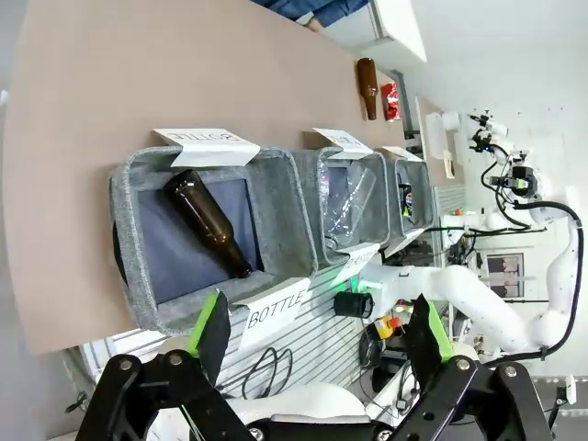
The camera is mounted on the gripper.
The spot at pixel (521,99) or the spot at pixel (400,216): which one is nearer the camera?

The spot at pixel (400,216)

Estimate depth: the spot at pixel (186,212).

0.463 m

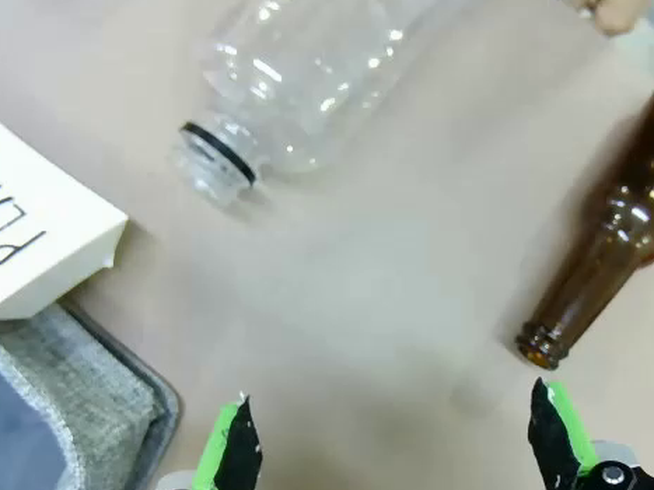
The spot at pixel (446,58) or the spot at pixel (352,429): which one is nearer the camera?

The spot at pixel (352,429)

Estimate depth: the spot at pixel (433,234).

0.259 m

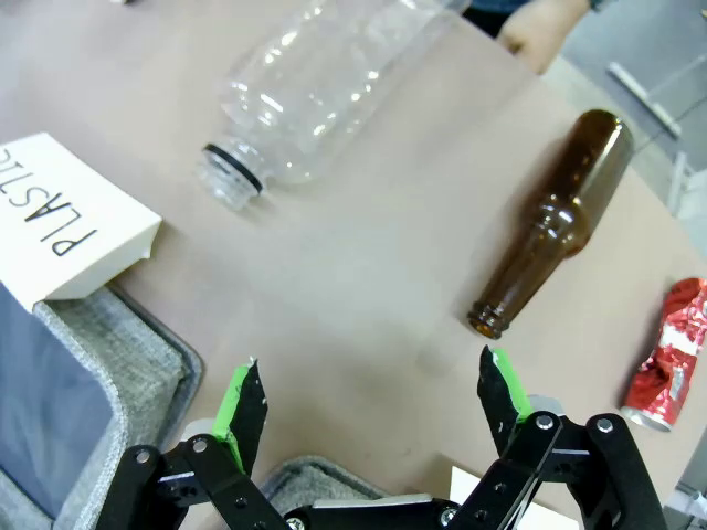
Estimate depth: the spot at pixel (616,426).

0.092 m

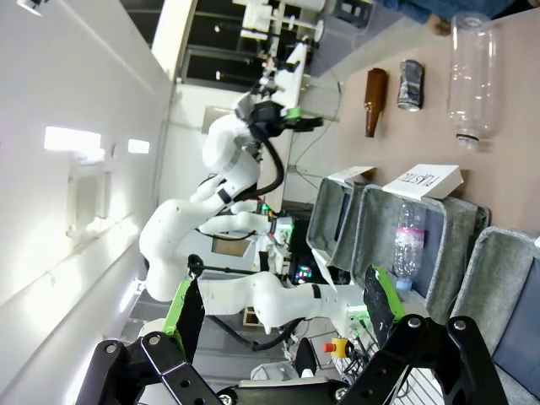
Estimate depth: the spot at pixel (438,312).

0.404 m

